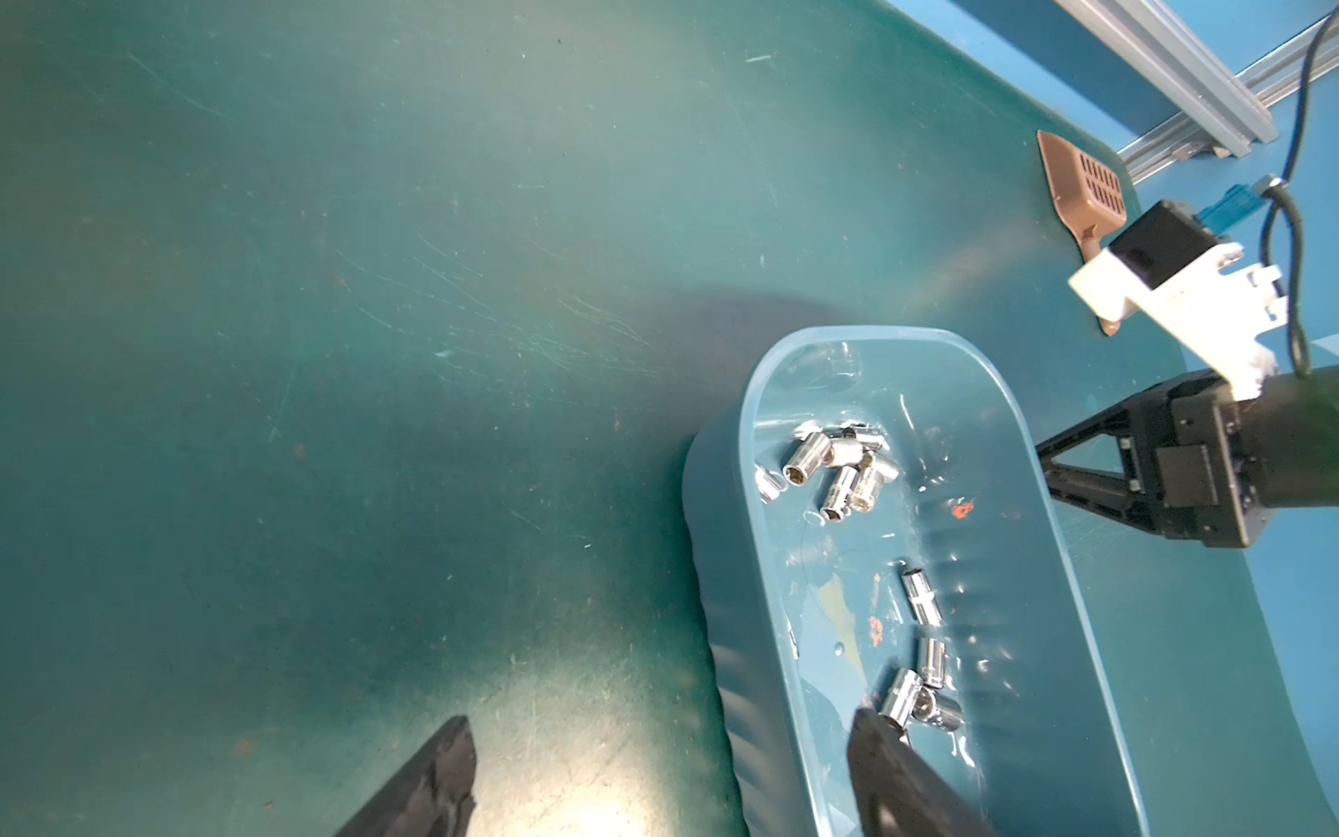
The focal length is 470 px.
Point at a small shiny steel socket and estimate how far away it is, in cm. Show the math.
Location: (811, 455)
Endpoints: (790, 483), (826, 435)
Size in pixels = √((826 - 790)² + (483 - 435)²) = 60 px
True size ≈ 2.7 cm
Depth = focal length × true size / size in pixels = 470 × 2.7 / 60 = 21.1 cm
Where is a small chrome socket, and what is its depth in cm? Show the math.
Location: (834, 510)
Endpoints: (830, 521), (854, 466)
Size in pixels = √((854 - 830)² + (521 - 466)²) = 60 px
True size ≈ 2.7 cm
Depth = focal length × true size / size in pixels = 470 × 2.7 / 60 = 21.1 cm
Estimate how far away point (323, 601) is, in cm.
13.7
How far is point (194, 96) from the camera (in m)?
0.150
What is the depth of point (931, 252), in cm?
31.6
